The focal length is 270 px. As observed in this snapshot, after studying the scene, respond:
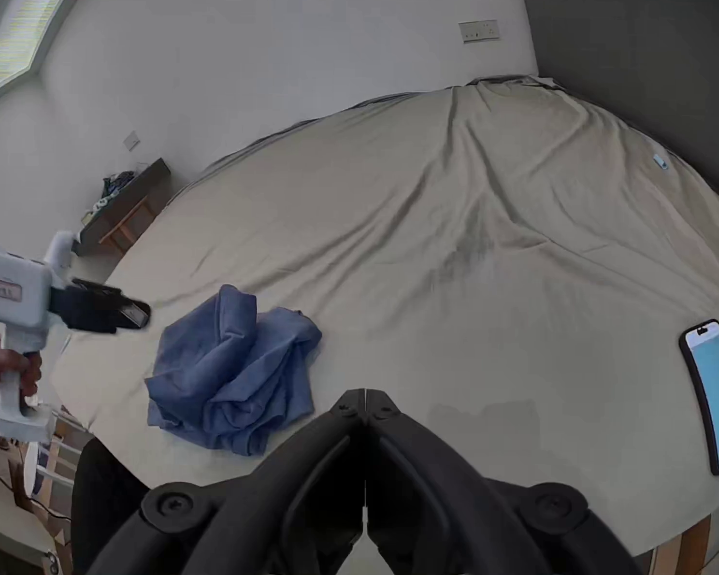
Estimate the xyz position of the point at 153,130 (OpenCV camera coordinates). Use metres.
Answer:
(-1.357, -1.009, 1.269)

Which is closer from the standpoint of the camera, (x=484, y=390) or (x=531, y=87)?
(x=484, y=390)

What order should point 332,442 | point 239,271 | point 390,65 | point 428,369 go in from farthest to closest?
1. point 390,65
2. point 239,271
3. point 428,369
4. point 332,442

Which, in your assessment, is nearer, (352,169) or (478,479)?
(478,479)

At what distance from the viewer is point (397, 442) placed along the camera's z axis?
7.3 cm

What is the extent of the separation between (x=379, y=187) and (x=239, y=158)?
1.056m

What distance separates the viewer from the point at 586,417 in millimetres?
163

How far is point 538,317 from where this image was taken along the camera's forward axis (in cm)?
23.8

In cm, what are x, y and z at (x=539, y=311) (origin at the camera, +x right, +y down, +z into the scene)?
(18.3, 2.6, 24.2)

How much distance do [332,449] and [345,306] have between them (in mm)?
264

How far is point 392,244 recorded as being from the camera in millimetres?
381

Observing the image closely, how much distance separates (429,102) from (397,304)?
3.066 feet

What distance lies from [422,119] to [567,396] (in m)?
0.827

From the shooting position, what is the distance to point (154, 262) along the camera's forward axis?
28.19 inches

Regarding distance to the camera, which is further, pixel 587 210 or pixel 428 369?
pixel 587 210

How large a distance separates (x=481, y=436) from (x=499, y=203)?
299 mm

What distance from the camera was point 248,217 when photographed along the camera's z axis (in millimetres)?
632

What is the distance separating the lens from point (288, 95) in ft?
3.734

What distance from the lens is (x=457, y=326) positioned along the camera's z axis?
26.6cm

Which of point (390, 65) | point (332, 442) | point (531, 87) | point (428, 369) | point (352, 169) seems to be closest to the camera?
point (332, 442)

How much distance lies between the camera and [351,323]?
31.4cm

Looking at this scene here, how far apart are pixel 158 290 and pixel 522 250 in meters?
0.742

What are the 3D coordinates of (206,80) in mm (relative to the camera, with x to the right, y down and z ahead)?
(-838, -1107, 1057)
